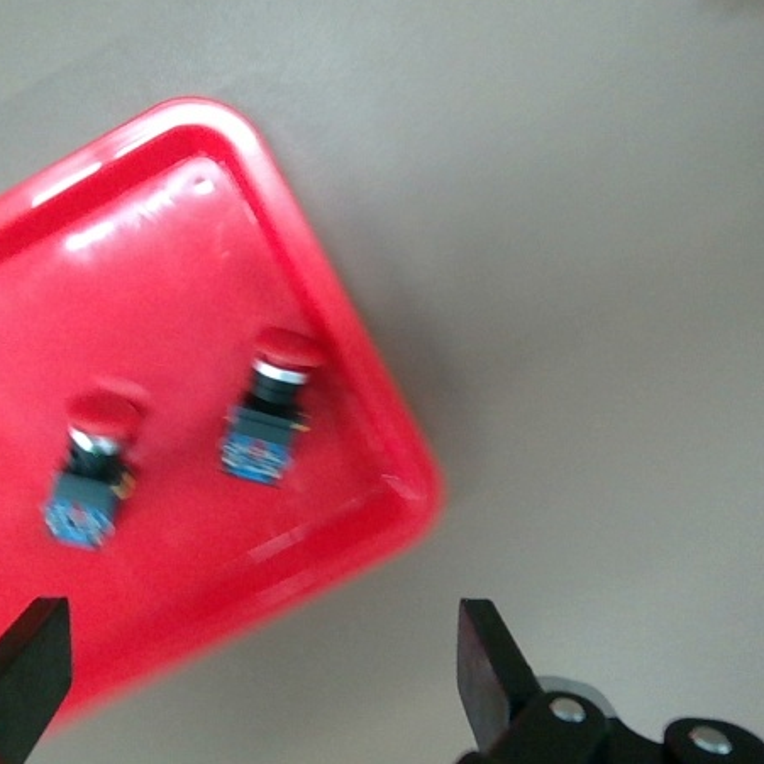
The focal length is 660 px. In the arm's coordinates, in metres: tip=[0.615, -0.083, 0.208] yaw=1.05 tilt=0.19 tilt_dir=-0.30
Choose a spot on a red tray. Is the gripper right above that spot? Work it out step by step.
Red tray: pixel (139, 263)
Spot straight below the gripper: (272, 382)
Error right in the image: about -0.069 m
Error up in the image: about 0.062 m
Image right, in the arm's axes = (cos(yaw), sin(yaw)) = (cos(1.05), sin(1.05)) = (0.498, 0.867)
Image up, in the arm's axes = (-sin(yaw), cos(yaw)) = (-0.867, 0.498)
Move = error right * image right + error up * image up = -0.069 * (0.498, 0.867) + 0.062 * (-0.867, 0.498) = (-0.088, -0.029) m
Target = tip + move = (0.615, -0.083) + (-0.088, -0.029) = (0.527, -0.112) m
Length of the move = sqrt((-0.088)^2 + (-0.029)^2) = 0.093 m
Lined up (within 0.02 m)? 0.093 >= 0.02, so no
